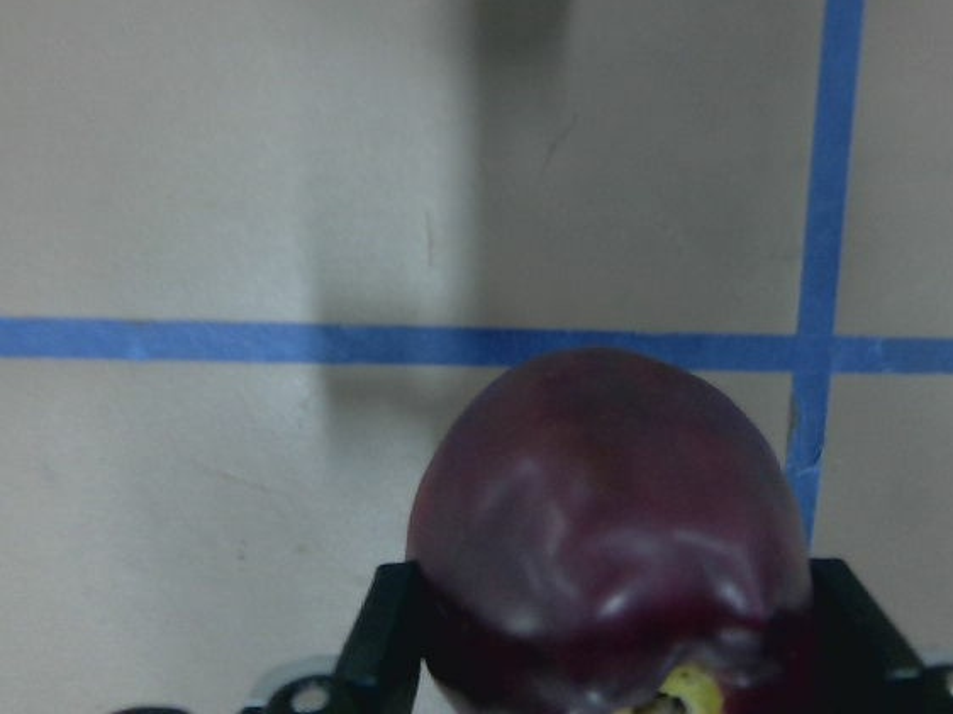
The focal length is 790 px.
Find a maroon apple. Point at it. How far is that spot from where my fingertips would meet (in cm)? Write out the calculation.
Where the fingertips would meet: at (608, 592), depth ≈ 16.0 cm
Maroon apple: at (607, 545), depth ≈ 11.7 cm
Ahead = object depth - fingertip depth = 11.7 - 16.0 = -4.3 cm
Right of the fingertips ≈ -0.3 cm
Down from the fingertips ≈ -2.2 cm
Total distance = √(ahead² + right² + down²) = √((-4.3)² + (-0.3)² + (-2.2)²) = 4.8 cm
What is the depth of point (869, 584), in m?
0.219
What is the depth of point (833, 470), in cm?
21.2
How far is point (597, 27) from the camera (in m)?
0.184
